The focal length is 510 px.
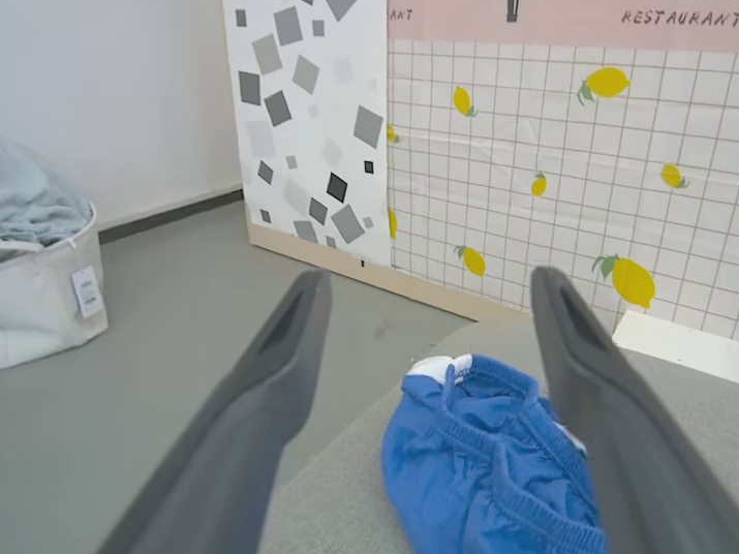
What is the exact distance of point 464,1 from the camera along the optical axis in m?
0.93

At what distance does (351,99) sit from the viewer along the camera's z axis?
1.19 meters

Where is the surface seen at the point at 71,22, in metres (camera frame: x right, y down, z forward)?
(-0.875, -0.751, 1.483)

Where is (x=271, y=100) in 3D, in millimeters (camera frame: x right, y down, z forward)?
(-266, -482, 1366)

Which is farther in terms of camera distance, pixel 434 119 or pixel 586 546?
pixel 434 119

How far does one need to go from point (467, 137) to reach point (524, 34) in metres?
0.23

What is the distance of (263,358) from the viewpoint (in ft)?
0.28

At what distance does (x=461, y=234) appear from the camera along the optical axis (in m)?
1.14

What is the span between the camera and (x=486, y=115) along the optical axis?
3.254 feet

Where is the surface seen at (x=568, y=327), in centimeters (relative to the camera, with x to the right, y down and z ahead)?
(3.6, 0.9, 8.8)

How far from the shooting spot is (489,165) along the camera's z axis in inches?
40.50

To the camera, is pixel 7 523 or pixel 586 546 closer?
pixel 586 546

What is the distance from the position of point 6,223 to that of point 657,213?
1.30m

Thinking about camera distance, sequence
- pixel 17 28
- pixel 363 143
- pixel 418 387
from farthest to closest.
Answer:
pixel 17 28 > pixel 363 143 > pixel 418 387

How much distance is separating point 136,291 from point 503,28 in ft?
3.88

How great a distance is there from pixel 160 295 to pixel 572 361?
4.928 feet

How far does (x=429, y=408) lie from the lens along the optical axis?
0.34m

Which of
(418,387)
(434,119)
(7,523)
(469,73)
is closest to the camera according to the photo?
(418,387)

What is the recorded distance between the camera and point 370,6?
1.06 metres

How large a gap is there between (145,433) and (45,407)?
24.8cm

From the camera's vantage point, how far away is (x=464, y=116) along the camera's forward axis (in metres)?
1.02

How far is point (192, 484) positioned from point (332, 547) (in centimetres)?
29.3

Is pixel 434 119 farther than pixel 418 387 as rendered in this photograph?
Yes
